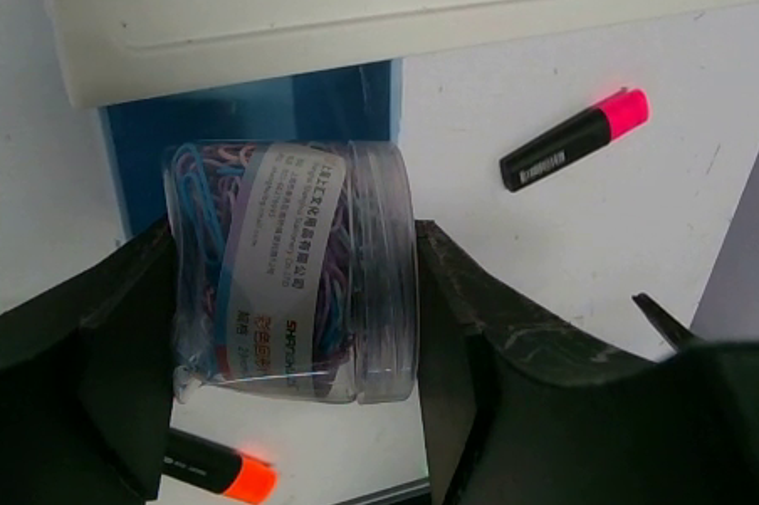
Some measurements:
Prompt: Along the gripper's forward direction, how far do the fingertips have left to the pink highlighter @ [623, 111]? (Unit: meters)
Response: approx. 0.205 m

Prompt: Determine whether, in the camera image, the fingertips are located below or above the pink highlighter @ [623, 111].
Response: below

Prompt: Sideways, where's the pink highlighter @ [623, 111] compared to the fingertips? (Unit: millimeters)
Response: right: 192 mm

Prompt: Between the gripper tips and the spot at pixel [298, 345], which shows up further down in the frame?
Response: the spot at pixel [298, 345]

